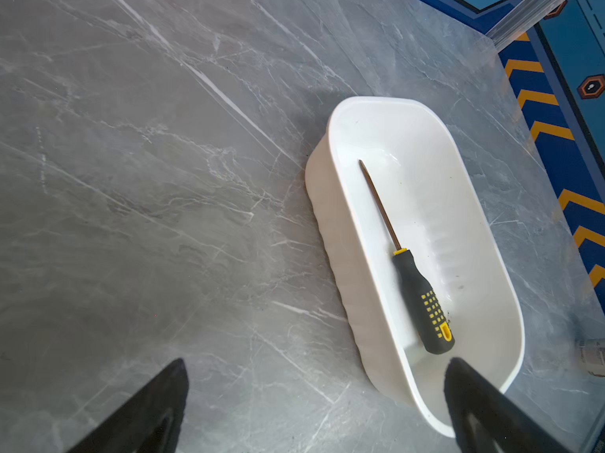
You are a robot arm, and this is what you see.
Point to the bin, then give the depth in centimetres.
x=421, y=162, 28.9 cm
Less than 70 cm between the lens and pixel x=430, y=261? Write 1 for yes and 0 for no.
1
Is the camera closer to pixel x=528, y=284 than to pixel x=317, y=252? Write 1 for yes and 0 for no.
0
